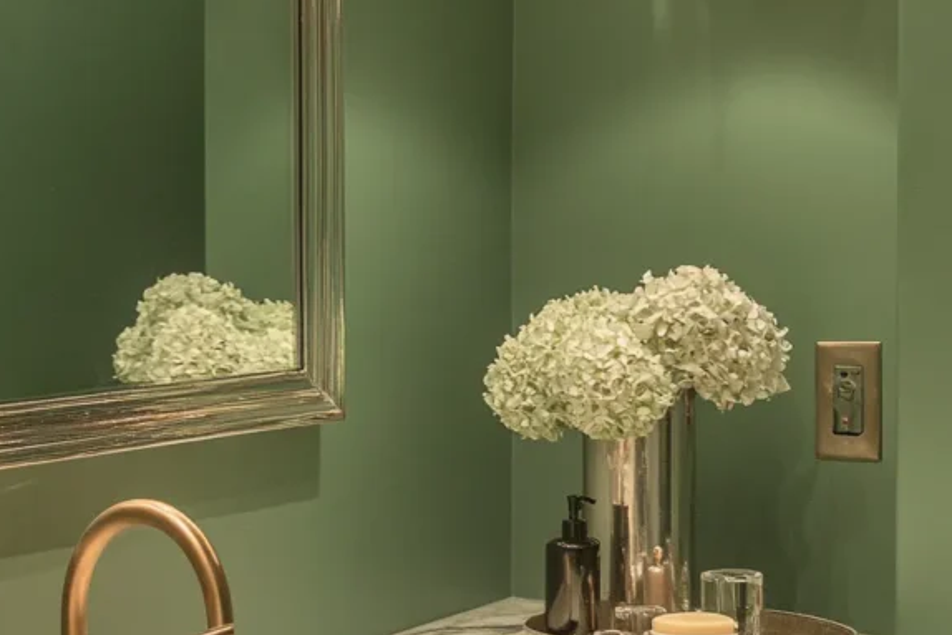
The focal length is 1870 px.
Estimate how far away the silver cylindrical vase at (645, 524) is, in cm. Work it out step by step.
Endpoints: (679, 396), (679, 611)
Real span ≈ 23.3 cm
Apparent span = 611 − 396 = 215 px
Depth = focal length × real span / apparent span = 1870 × 23.3 / 215 = 202.7 cm
